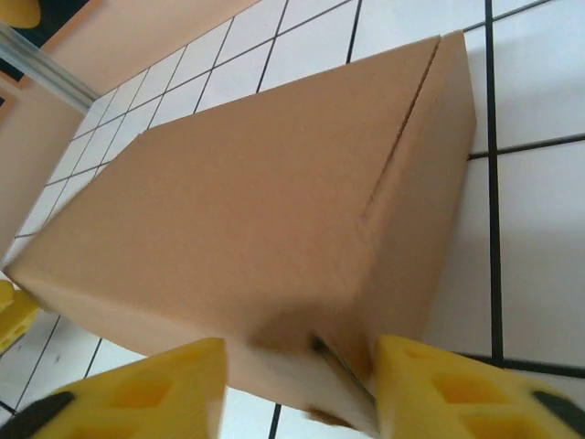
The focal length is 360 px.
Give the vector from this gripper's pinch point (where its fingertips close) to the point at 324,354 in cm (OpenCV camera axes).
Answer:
(0.7, 0.1, 0.6)

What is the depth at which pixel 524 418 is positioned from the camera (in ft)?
0.185

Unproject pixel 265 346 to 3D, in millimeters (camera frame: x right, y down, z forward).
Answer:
(-8, 38, 111)

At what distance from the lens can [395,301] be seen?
0.129 metres

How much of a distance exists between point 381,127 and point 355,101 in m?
0.032

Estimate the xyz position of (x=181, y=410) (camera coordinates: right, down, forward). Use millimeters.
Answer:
(-20, 34, 66)

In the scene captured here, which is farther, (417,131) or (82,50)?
(82,50)

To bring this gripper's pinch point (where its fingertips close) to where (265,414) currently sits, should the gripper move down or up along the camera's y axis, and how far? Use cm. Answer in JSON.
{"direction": "down", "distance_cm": 6.4}

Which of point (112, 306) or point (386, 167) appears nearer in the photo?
point (386, 167)

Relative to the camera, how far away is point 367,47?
0.279 metres

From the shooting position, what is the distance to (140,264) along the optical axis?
182 millimetres

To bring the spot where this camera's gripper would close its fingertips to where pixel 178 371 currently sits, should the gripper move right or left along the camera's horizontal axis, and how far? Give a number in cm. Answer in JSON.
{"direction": "left", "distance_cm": 2.5}

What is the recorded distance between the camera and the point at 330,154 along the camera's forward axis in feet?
0.515

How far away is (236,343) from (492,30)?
230mm

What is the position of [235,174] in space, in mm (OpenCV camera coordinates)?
(-30, -26, 190)

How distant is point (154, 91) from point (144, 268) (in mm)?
432

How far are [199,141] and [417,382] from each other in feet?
0.726

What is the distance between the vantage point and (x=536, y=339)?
0.135 meters

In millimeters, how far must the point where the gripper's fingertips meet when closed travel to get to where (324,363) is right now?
11

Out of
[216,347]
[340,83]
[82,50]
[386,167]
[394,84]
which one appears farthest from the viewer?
[82,50]

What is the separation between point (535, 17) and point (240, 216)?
0.200 meters

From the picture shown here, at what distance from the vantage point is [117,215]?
24.0 centimetres

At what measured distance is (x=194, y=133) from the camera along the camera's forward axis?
0.268 m

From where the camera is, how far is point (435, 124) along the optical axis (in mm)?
152

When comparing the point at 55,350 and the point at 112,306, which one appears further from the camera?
the point at 55,350

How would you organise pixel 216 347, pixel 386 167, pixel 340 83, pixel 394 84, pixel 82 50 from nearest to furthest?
pixel 216 347, pixel 386 167, pixel 394 84, pixel 340 83, pixel 82 50

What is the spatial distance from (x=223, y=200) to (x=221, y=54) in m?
0.333
